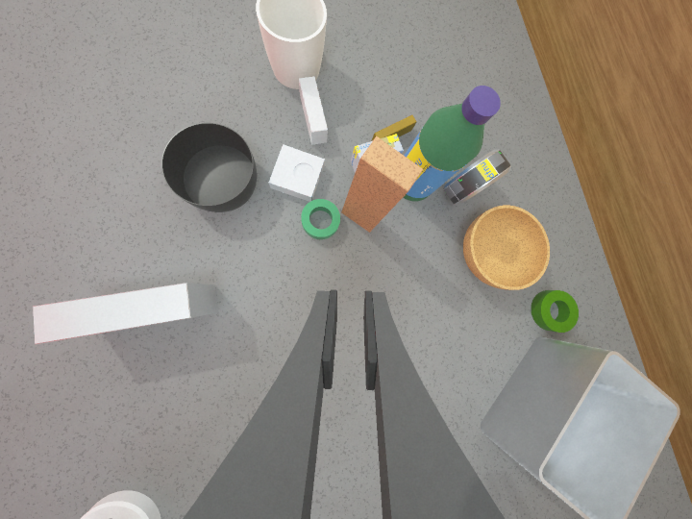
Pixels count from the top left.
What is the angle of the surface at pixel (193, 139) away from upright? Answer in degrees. 6°
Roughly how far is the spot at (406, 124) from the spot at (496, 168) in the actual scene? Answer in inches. 6 inches
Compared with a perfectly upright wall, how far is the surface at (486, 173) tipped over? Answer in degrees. 70°
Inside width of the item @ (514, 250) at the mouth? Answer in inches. 4 inches
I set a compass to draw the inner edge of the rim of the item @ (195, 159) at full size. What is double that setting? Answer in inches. 4 inches
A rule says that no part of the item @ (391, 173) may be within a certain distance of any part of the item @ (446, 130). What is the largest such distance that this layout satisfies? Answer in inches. 2 inches
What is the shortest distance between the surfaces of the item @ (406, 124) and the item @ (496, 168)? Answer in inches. 4 inches
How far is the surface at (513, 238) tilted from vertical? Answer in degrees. 45°
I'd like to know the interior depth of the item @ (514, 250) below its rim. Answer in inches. 2 inches
